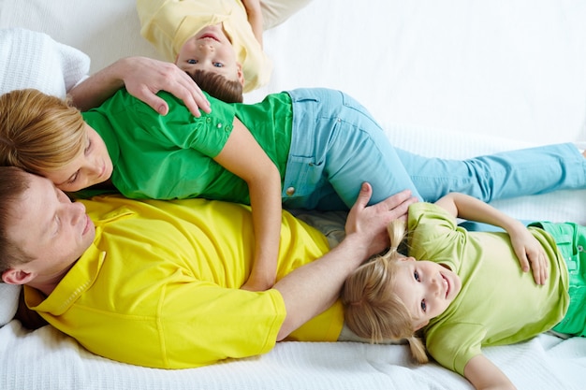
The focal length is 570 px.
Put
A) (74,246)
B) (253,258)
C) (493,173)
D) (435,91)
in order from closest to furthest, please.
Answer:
(74,246), (253,258), (493,173), (435,91)

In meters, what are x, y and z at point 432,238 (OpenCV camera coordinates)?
(0.33, 0.10, 1.35)

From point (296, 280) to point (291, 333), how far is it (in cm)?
15

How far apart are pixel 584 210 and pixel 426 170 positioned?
1.75 ft

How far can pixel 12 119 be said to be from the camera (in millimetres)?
1026

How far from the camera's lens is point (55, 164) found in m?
1.04

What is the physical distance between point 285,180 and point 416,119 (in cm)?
75

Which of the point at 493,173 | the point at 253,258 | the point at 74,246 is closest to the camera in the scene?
the point at 74,246

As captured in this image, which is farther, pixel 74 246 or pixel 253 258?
pixel 253 258

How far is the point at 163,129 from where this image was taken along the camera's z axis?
1167 millimetres

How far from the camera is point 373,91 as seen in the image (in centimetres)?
198

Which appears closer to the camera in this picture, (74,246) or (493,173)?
(74,246)

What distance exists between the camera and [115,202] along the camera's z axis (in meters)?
1.31

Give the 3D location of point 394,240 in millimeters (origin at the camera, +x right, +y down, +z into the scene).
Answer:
(241, 109, 1347)

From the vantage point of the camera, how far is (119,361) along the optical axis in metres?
1.09

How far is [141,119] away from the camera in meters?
1.19

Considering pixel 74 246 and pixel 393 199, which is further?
pixel 393 199

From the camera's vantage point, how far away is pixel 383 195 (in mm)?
1411

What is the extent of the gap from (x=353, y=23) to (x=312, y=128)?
871 mm

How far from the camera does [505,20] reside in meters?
2.15

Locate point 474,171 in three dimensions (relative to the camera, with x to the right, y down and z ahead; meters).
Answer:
(0.51, -0.07, 1.59)

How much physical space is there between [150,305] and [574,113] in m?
1.67

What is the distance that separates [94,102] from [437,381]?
100 cm
